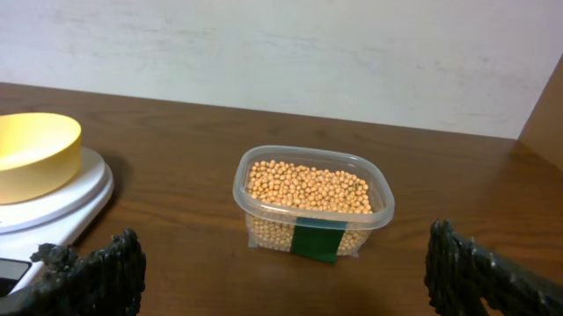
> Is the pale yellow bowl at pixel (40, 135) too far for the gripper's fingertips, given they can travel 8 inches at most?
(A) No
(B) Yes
B
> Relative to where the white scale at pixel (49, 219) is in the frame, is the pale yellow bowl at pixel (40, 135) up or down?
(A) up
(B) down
A
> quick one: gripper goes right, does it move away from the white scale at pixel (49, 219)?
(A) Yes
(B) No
A
